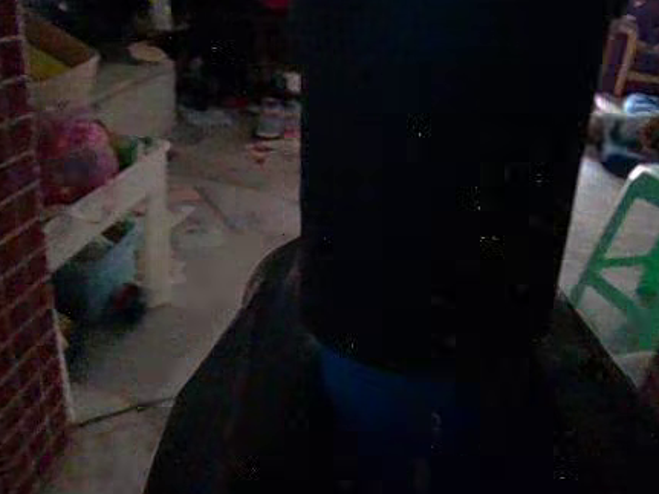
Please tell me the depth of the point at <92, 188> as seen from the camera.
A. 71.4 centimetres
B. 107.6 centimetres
B.
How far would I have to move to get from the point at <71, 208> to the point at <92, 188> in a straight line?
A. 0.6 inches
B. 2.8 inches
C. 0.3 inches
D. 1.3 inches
B.
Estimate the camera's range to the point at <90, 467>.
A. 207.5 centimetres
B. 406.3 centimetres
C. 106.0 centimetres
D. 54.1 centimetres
C.
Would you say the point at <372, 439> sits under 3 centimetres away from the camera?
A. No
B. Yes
A.
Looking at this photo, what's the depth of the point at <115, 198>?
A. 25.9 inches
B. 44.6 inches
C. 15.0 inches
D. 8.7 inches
B.
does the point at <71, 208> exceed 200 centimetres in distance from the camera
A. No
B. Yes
A.
